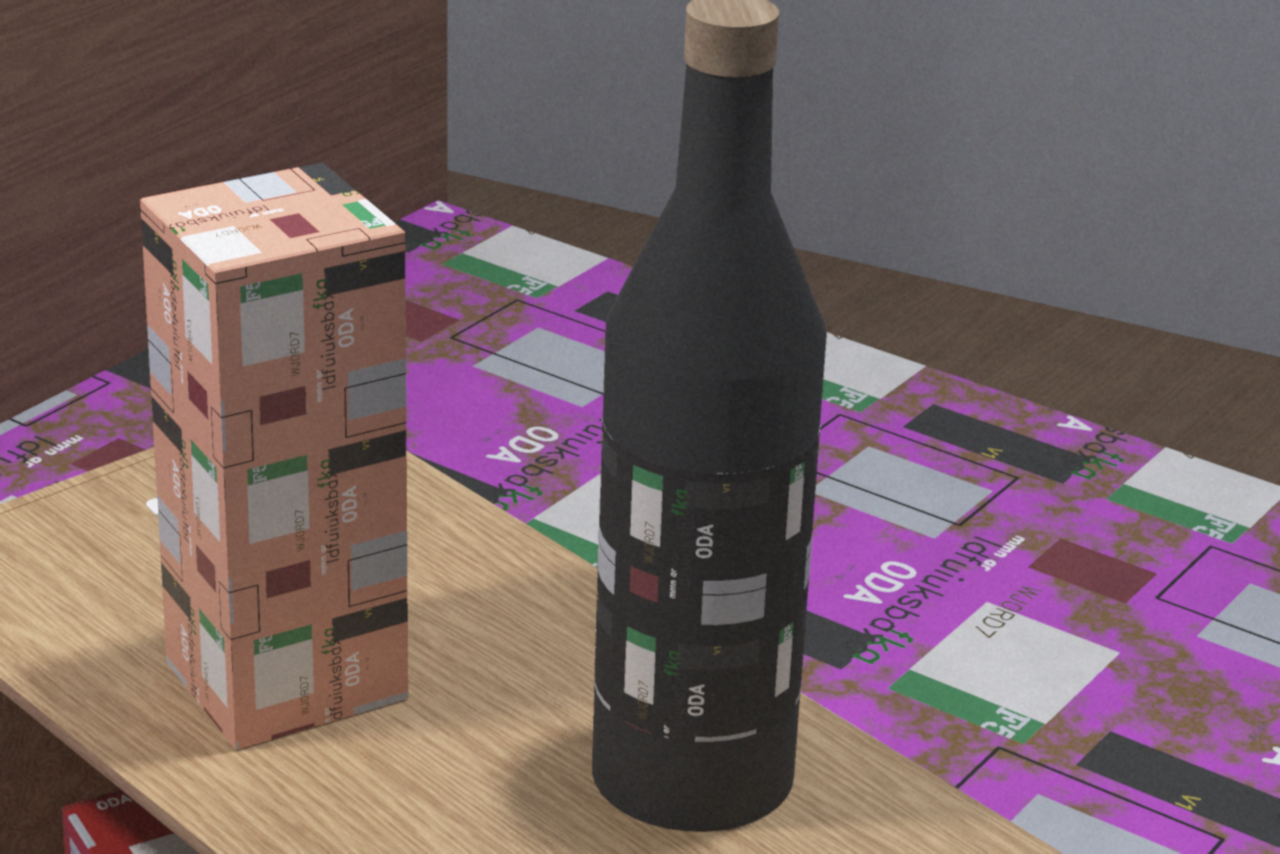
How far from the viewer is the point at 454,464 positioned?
1.837m

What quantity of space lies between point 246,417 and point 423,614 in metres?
0.178

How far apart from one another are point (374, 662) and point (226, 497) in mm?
105

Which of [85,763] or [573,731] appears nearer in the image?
[573,731]

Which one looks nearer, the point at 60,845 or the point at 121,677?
the point at 121,677

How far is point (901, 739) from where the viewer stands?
158.5 cm

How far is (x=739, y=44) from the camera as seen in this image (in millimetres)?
908

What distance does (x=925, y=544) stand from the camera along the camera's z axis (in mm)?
1770

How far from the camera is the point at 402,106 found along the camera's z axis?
6.953 feet

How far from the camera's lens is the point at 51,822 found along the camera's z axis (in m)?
1.297

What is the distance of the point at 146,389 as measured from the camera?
6.272 ft

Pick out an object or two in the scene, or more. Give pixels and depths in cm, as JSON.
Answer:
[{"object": "bottle", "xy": [709, 465], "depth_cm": 95.7}]

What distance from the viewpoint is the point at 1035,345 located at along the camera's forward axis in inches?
154.33

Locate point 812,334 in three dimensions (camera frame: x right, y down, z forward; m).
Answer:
(0.058, -0.031, 0.958)

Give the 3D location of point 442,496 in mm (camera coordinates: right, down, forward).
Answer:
(-86, 30, 1234)

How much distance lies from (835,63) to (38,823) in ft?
9.375

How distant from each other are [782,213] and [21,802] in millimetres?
2953

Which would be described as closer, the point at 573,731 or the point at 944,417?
the point at 573,731
